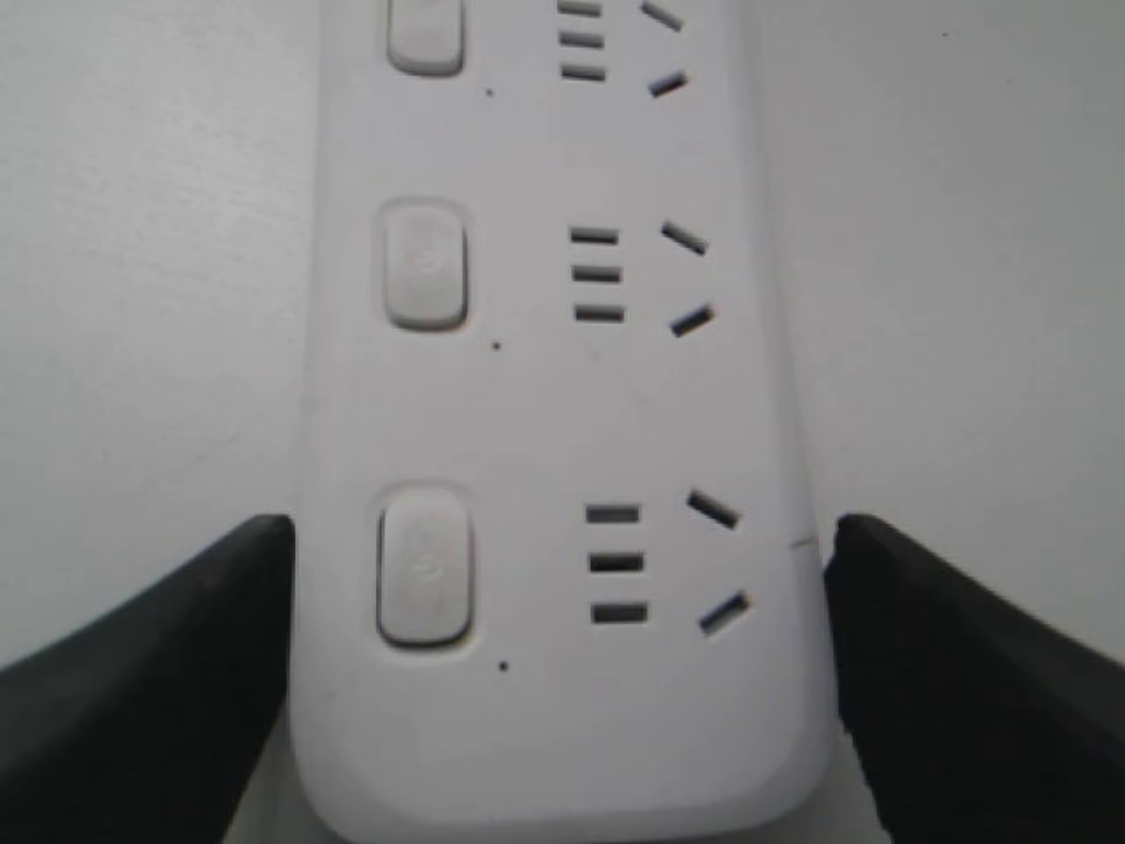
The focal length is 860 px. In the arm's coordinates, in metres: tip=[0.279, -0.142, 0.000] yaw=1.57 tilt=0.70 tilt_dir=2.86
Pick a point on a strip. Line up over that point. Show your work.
Strip: pixel (563, 354)
Spot straight below the gripper: (571, 613)
Offset right in the image ≈ -0.003 m
Offset up in the image ≈ 0.034 m
Image right, in the arm's axes = (cos(yaw), sin(yaw)) = (cos(1.57), sin(1.57)) = (0.001, 1.000)
Image up, in the arm's axes = (-sin(yaw), cos(yaw)) = (-1.000, 0.001)
Move = offset right × image right + offset up × image up = -0.003 × (0.001, 1.000) + 0.034 × (-1.000, 0.001) = (-0.034, -0.003) m
Goal = tip + move = (0.279, -0.142) + (-0.034, -0.003) = (0.245, -0.145) m
Distance to move = √((-0.034)² + (-0.003)²) = 0.034 m
Already lined up (within 0.02 m)? 0.034 ≥ 0.02, so no
